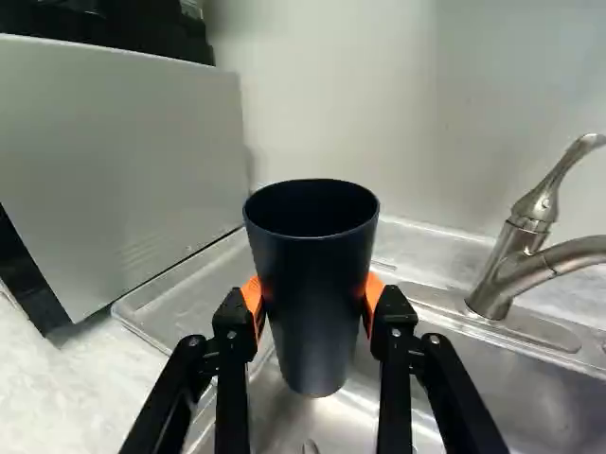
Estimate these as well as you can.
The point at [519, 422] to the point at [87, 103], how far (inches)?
approximately 23.2 in
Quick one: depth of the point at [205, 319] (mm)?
approximately 327 mm
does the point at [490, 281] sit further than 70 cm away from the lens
no
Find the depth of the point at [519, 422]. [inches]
approximately 9.8 in
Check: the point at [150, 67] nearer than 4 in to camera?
no
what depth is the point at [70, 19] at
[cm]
approximately 21.6 cm
